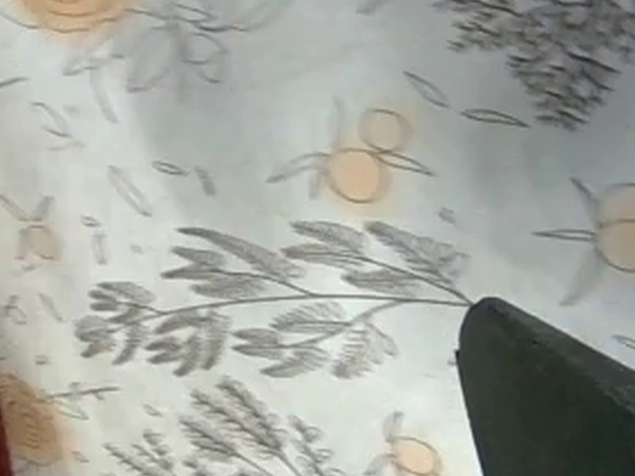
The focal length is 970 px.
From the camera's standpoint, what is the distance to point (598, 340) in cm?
16.8

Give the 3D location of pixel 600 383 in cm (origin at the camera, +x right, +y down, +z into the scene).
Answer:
(3.0, 1.6, 11.0)

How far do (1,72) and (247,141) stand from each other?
2.58 inches

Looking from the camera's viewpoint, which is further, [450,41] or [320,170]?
[320,170]

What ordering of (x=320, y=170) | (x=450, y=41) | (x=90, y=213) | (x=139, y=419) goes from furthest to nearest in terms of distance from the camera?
(x=139, y=419) → (x=90, y=213) → (x=320, y=170) → (x=450, y=41)

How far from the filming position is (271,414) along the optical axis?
0.213 m

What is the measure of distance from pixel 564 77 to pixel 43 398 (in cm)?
16.5

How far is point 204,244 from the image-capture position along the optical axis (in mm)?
202

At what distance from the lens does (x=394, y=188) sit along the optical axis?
174mm

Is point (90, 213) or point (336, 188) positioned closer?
point (336, 188)

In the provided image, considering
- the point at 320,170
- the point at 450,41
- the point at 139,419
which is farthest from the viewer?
the point at 139,419

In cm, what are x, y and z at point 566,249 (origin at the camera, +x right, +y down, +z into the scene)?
(4.0, 0.2, 16.4)

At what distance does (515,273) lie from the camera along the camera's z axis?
170 mm

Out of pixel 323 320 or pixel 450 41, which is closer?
pixel 450 41

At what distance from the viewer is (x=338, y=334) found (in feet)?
0.637

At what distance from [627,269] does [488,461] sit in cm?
4.1

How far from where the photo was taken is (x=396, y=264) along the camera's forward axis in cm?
18.0

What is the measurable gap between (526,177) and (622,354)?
33mm

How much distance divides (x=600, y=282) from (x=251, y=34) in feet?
0.239

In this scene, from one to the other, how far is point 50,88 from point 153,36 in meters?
0.033

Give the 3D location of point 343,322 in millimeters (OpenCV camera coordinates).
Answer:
(4, 17, 193)

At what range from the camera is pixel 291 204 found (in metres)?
0.187

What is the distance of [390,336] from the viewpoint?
7.41 inches
